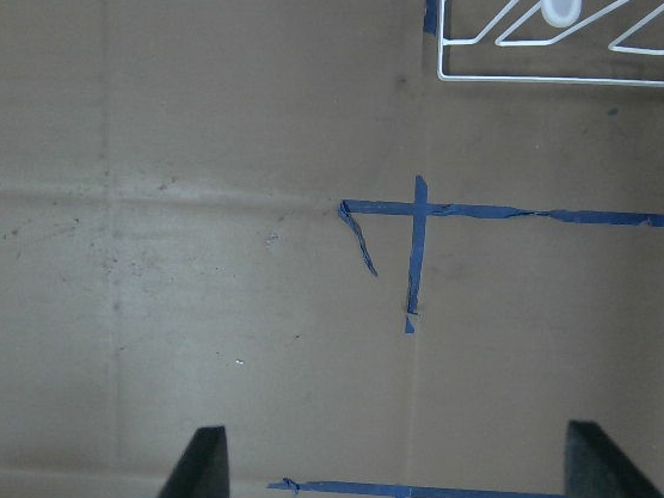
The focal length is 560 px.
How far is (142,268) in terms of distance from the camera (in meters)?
0.461

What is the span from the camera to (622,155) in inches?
16.60

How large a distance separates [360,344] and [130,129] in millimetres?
252

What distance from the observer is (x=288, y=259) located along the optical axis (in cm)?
45.2

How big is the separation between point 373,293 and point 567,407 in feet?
0.614

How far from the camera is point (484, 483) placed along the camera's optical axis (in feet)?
1.539

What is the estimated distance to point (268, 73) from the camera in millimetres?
431

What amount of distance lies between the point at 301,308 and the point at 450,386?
13.9cm

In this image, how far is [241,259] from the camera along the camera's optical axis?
1.490 feet

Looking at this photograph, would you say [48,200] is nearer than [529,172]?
No

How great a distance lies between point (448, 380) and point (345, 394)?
86mm

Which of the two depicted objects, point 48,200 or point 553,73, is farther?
point 48,200

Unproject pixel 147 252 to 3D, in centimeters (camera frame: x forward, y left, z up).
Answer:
(45.9, 15.0, -0.3)

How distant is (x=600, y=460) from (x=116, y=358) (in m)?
0.427

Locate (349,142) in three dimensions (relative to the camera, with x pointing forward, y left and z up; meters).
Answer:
(0.434, -0.014, 0.084)

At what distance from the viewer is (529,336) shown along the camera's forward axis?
0.448 meters

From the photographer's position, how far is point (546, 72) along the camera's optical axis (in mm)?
416

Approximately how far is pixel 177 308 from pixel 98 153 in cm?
14.0

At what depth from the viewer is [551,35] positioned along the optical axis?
0.410 metres

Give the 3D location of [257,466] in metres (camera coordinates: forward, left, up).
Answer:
(0.480, 0.063, -0.185)
